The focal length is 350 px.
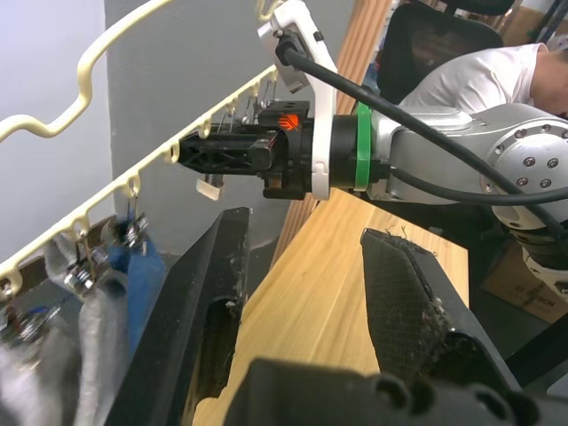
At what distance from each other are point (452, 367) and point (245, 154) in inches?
6.64

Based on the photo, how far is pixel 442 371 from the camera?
0.215 feet

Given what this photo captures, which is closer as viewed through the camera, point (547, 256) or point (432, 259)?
point (432, 259)

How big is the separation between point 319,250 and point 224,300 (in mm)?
470

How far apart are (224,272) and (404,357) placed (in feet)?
0.134

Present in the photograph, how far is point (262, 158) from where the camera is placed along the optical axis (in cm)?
20.4

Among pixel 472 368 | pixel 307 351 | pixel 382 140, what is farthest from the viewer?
pixel 307 351

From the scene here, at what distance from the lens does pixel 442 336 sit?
2.47 inches

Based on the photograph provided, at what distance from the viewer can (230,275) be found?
0.227 feet

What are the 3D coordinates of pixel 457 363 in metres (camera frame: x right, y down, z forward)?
(0.032, 0.028, 0.064)

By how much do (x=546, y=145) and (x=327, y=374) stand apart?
20.8 centimetres

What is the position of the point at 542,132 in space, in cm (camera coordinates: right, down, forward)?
(14.3, -4.5, 19.3)

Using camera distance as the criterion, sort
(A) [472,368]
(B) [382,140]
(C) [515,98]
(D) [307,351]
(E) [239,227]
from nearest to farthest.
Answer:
(A) [472,368] < (E) [239,227] < (B) [382,140] < (D) [307,351] < (C) [515,98]

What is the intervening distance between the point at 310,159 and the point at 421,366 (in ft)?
0.548

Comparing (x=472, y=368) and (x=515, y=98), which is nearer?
(x=472, y=368)

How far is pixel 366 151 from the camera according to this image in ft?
0.704

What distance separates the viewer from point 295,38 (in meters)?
0.193

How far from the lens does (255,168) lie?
212 mm

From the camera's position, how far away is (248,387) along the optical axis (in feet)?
0.160

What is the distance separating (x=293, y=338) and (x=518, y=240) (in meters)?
0.259

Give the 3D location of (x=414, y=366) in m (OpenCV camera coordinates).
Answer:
(0.025, 0.030, 0.068)

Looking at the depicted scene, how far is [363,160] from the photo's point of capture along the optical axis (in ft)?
0.706
